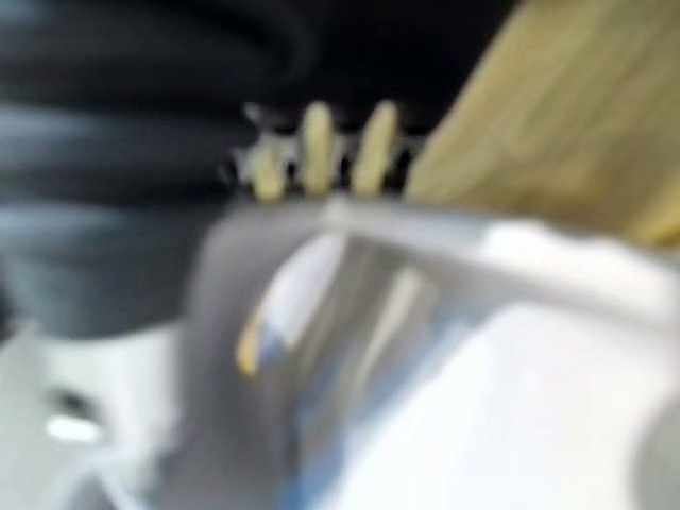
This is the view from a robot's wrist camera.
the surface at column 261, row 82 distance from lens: 2.8 inches
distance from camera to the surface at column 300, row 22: 2.8 inches
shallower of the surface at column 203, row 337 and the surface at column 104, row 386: the surface at column 104, row 386
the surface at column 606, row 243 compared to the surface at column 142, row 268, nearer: the surface at column 142, row 268
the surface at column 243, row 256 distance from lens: 5.6 inches
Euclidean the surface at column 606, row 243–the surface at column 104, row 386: 6.3 inches
